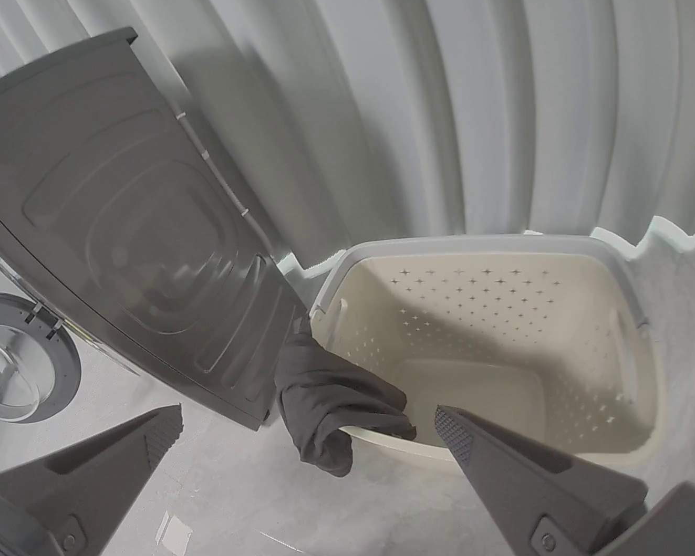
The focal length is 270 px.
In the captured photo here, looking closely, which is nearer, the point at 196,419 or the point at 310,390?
the point at 310,390

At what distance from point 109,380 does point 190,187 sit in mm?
1118

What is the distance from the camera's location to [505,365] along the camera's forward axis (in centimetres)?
53.4

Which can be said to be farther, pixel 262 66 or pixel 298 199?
pixel 298 199

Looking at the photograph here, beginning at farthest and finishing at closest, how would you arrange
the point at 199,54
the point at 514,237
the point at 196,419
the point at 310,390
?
the point at 196,419
the point at 199,54
the point at 514,237
the point at 310,390

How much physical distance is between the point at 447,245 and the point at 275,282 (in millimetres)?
452

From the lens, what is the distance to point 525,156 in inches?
20.65

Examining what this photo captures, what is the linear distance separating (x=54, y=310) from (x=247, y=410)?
1.478 feet

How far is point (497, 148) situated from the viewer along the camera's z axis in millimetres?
518

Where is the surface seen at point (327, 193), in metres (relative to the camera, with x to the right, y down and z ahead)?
(-0.050, -0.224, 0.701)

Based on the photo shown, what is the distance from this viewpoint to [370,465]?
50.2cm

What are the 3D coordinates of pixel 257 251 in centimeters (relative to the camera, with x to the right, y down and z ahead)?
(-21.3, -6.4, 62.1)

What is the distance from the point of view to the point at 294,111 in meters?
0.52

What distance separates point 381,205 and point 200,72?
1.903 feet

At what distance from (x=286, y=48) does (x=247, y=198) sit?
0.39m

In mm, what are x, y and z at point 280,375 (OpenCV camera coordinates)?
(-72, 110, 290)

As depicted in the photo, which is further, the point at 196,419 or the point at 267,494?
the point at 196,419

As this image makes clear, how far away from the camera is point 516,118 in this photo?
45.7 cm

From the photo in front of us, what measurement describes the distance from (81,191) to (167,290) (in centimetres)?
21.1

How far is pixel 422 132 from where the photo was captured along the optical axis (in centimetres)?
52.6

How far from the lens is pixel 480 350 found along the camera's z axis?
52.7 centimetres

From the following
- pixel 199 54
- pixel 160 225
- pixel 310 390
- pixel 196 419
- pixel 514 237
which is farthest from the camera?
pixel 196 419

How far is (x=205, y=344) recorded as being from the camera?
468 mm
